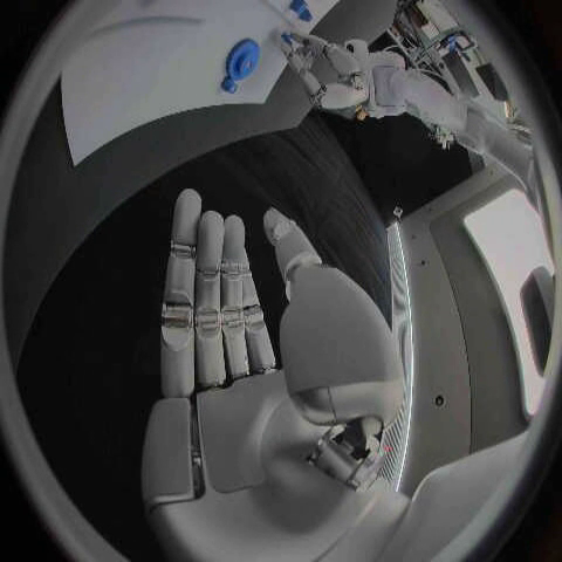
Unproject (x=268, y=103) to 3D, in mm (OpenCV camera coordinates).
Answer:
(-21, -381, 323)

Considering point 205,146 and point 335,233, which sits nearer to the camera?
point 205,146

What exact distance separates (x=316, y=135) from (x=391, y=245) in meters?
1.987

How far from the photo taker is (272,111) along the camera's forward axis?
1.225ft

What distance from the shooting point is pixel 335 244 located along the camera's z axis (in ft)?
3.764

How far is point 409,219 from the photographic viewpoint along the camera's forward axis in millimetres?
2251

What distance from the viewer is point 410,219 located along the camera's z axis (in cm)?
222.4

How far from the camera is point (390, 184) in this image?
2231 mm

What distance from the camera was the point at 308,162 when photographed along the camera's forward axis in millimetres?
1251

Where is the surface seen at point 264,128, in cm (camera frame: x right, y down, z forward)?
(-4.0, -39.7, 42.3)

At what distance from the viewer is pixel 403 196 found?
2.190 m

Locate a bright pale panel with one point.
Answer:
[497, 252]

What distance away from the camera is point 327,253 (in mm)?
1047

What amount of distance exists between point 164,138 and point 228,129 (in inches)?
6.89

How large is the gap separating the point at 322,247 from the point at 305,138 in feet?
3.382

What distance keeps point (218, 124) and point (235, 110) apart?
0.048 meters
